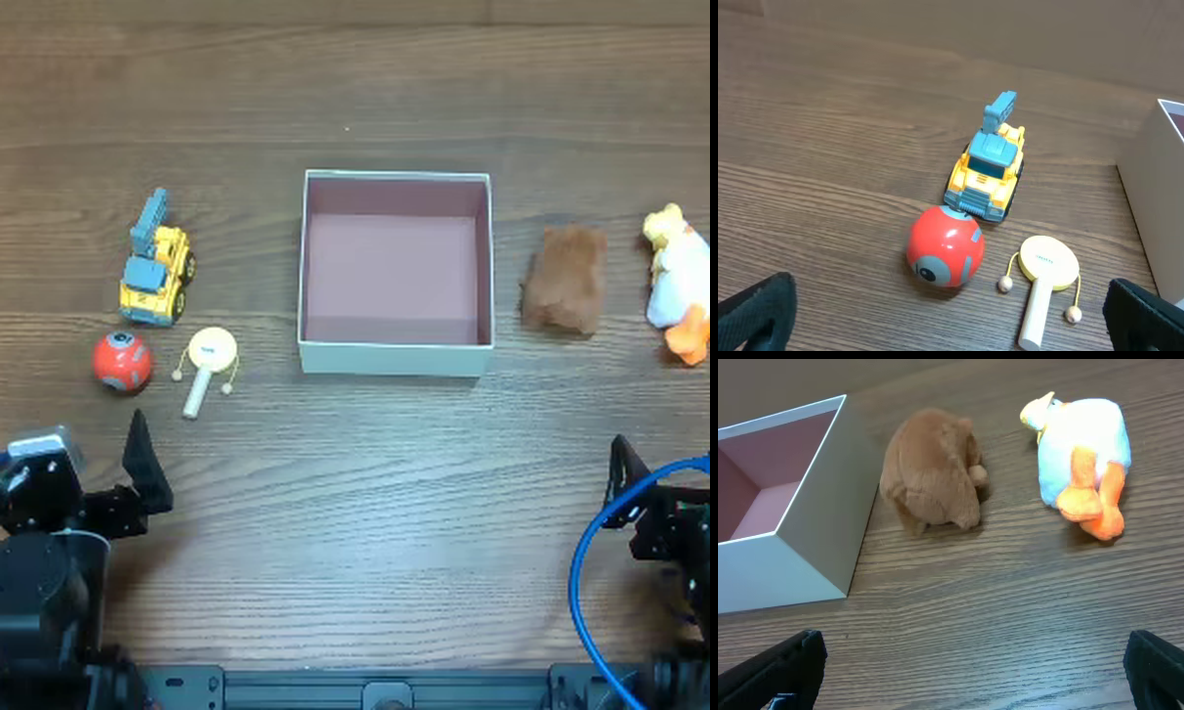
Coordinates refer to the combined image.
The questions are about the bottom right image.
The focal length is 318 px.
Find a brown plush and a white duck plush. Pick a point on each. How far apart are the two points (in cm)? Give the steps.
Brown plush: pixel (932, 475), depth ~ 25.6 cm
White duck plush: pixel (1083, 451), depth ~ 21.8 cm
Difference in the image plane ~ 10.9 cm
Depth difference = 25.6 - 21.8 = 3.8 cm
Total distance = sqrt(difference in the image plane**2 + depth difference**2) = sqrt(10.9**2 + 3.8**2) = 11.5 cm
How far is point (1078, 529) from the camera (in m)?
0.259
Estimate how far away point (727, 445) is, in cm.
37.4
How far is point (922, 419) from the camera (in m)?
0.275
